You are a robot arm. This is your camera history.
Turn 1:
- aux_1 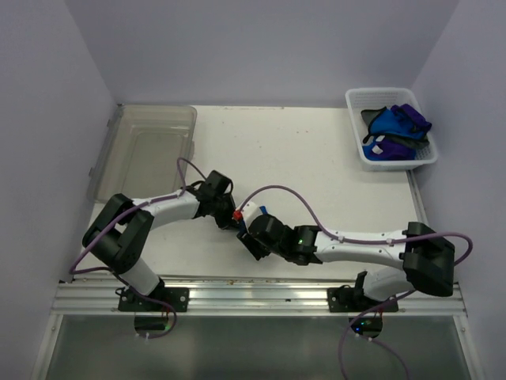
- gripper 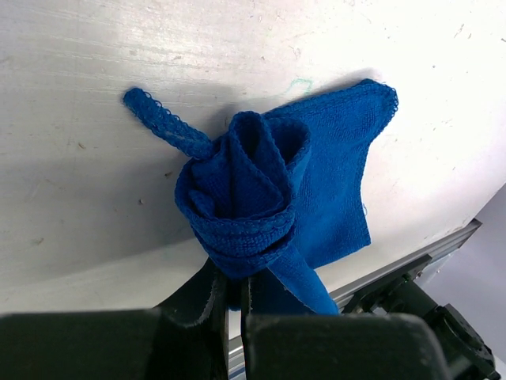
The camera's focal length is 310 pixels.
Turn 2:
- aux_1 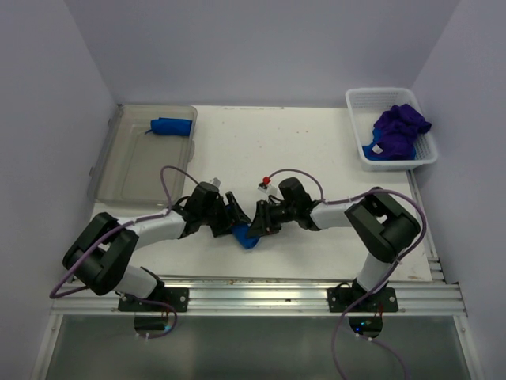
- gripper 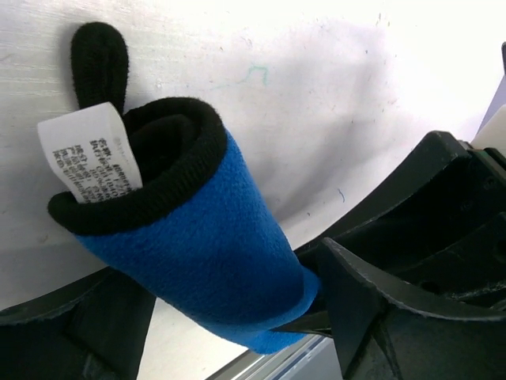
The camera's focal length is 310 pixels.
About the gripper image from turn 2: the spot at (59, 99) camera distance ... 98mm
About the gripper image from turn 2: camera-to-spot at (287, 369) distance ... 351mm
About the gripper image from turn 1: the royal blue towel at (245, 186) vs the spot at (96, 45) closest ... The spot at (96, 45)
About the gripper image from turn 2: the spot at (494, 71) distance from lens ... 449mm
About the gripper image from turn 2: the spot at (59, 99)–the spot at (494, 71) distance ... 562mm
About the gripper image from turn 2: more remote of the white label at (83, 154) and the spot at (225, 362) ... The spot at (225, 362)
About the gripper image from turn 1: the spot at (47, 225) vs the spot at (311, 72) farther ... The spot at (311, 72)
